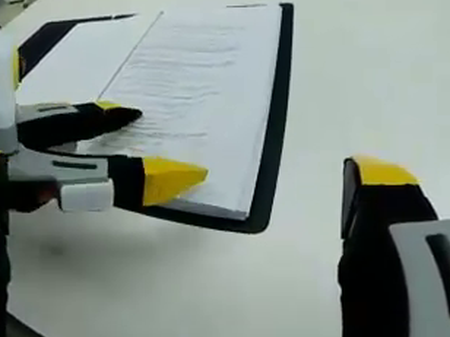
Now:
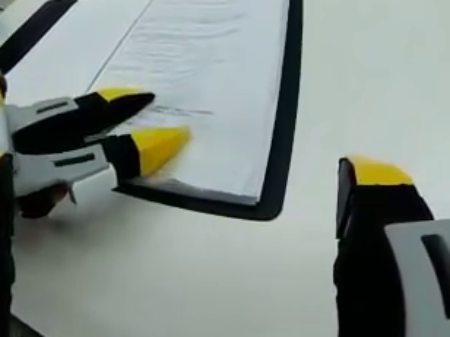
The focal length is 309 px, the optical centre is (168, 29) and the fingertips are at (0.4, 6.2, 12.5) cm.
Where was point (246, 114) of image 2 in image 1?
[237, 137]
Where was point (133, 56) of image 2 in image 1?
[132, 81]
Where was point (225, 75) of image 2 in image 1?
[219, 104]
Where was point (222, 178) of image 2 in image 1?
[216, 195]
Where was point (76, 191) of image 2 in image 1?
[67, 195]
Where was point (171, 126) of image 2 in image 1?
[168, 149]
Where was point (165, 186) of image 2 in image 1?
[163, 202]
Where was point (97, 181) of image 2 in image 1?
[94, 189]
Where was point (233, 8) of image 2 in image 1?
[227, 39]
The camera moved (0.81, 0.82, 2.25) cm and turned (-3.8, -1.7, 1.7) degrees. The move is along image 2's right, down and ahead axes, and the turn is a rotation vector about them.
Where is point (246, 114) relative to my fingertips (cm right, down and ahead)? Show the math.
Match in image 1: (237, 137)
Lens distortion: small
Without the rotation = (237, 137) rotated by (3.8, 1.7, -1.7) degrees = (248, 113)
Shift in x = 248 - 246 = 2 px, too small to triangulate
Depth ≈ 21.7 cm
Right of the camera ≈ 5.7 cm
Down from the camera ≈ 6.3 cm
From the fingertips = (right, down, depth) - fingertips = (5.7, 6.3, 21.7) - (0.4, 6.2, 12.5) = (5.3, 0.1, 9.2) cm
Between the fingers? no
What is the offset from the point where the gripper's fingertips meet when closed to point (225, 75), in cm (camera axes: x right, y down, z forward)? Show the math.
Match in image 1: (219, 104)
Lens distortion: small
Without the rotation = (219, 104) rotated by (3.8, 1.7, -1.7) degrees = (230, 81)
Shift in y = 81 - 75 = 6 px, too small to triangulate
Depth ≈ 25.9 cm
Right of the camera = (x - centre x) · depth / focal length = (225 - 168) · 25.9 / 309 = 4.8 cm
Down from the camera = (y - centre y) · depth / focal length = (75 - 29) · 25.9 / 309 = 3.9 cm
From the fingertips = (right, down, depth) - fingertips = (4.8, 3.9, 25.9) - (0.4, 6.2, 12.5) = (4.4, -2.3, 13.4) cm
Between the fingers? no
